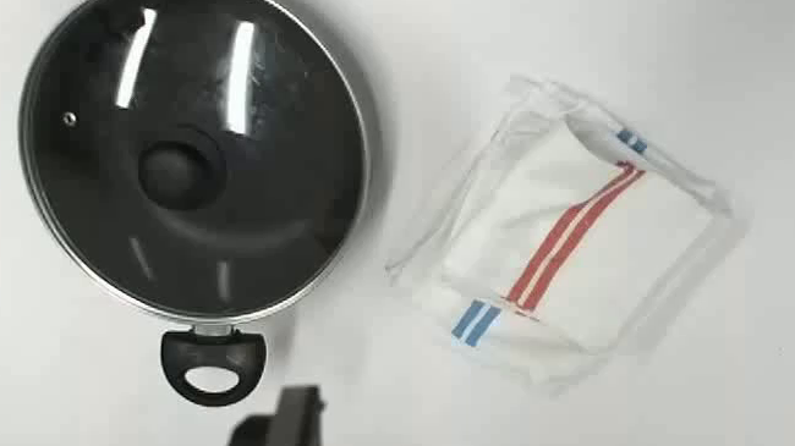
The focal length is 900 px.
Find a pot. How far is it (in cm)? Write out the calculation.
Pixel: (253, 171)
Opposite edges: (46, 224), (323, 44)
Size in the image = sqrt((323 - 46)^2 + (224 - 44)^2) = 330 px
Physical size: about 25.1 cm
Depth = focal length * physical size / size in the image = 900 * 25.1 / 330 = 68.5 cm
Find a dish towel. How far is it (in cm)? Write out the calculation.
Pixel: (580, 235)
Opposite edges: (487, 363), (640, 137)
Size in the image = sqrt((640 - 487)^2 + (363 - 137)^2) = 273 px
Physical size: about 22.0 cm
Depth = focal length * physical size / size in the image = 900 * 22.0 / 273 = 72.5 cm
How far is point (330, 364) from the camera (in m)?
0.795
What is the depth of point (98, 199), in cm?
70.6
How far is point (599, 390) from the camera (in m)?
0.772
